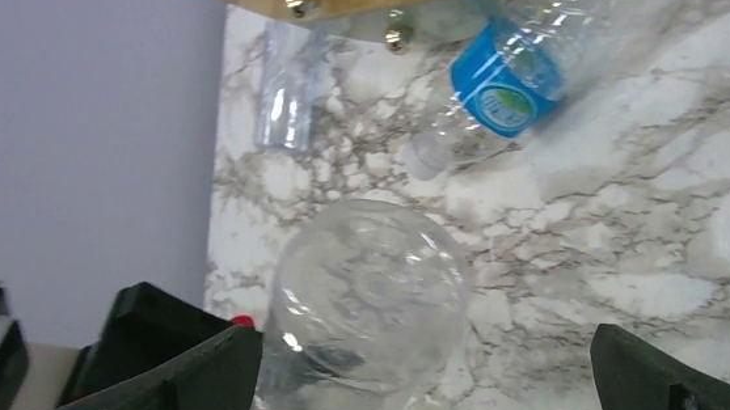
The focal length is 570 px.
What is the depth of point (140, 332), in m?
0.276
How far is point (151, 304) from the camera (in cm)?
28.0
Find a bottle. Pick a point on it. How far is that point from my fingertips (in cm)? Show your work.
Where the fingertips would meet: pixel (422, 333), depth: about 14.9 cm
Bottle: pixel (547, 46), depth: about 34.2 cm
Forward = object depth - fingertip depth = 34.2 - 14.9 = 19.3 cm
Right of the fingertips: about 6.6 cm
Down from the fingertips: about -14.9 cm
Distance = sqrt(forward^2 + right^2 + down^2) = sqrt(19.3^2 + 6.6^2 + (-14.9)^2) = 25.3 cm
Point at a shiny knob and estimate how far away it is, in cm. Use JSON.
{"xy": [400, 33], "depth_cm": 39.7}
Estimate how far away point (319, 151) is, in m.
0.594
